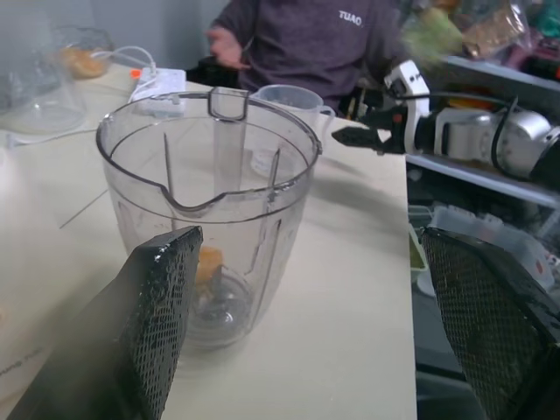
What's the range from the camera to pixel (448, 255)? Round it.
=> 8 cm
camera distance: pixel (275, 71) less than pixel (23, 142)? Yes or no?
=> No
the camera and pixel (32, 336) more than 10 cm apart? Yes or no?
=> Yes
